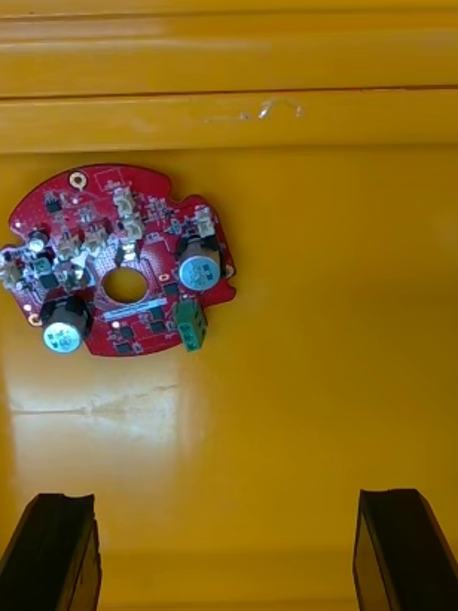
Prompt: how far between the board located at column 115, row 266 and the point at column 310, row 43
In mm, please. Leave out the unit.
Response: 124

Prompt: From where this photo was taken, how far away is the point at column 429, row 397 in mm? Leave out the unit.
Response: 278

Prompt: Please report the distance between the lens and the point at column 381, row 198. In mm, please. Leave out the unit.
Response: 232

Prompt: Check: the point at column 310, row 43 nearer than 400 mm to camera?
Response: Yes.

